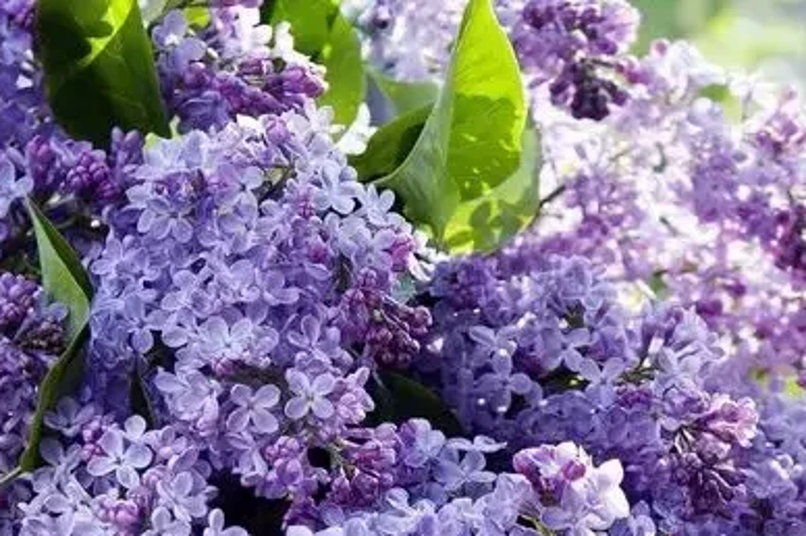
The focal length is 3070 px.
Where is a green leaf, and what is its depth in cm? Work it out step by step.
Position in the image: (77, 310)
Edge pixels: (36, 204), (36, 466)
Size in pixels = 466 − 204 = 262 px
True size ≈ 7.8 cm
Distance from the camera = focal length × true size ÷ size in pixels = 3070 × 7.8 ÷ 262 = 91.4 cm
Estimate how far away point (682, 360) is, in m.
0.952
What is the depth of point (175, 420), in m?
0.888
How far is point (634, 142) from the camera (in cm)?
107.0
